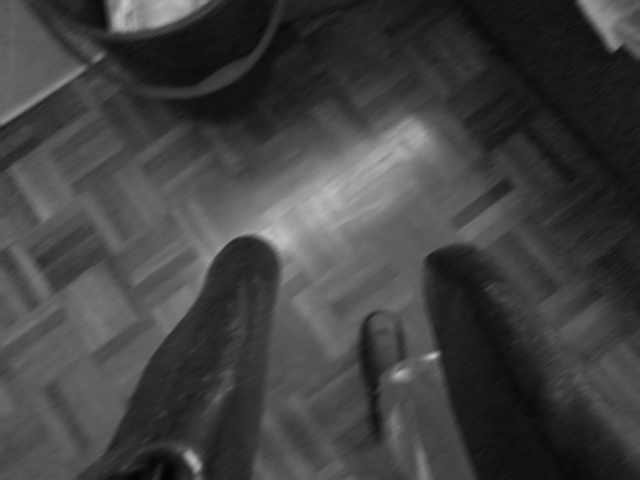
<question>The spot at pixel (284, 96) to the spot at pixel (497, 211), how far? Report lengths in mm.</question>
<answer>About 426mm</answer>
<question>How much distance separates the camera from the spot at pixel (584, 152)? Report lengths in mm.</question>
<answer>About 686mm</answer>
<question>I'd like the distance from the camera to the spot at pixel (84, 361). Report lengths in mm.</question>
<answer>About 673mm</answer>
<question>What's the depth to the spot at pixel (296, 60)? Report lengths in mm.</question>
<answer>About 742mm</answer>
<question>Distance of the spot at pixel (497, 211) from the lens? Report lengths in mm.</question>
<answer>About 679mm</answer>
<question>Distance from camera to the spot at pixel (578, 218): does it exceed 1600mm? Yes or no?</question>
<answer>No</answer>
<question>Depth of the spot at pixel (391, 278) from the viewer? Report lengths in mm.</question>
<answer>About 668mm</answer>
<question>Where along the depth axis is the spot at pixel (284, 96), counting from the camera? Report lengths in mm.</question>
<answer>About 732mm</answer>
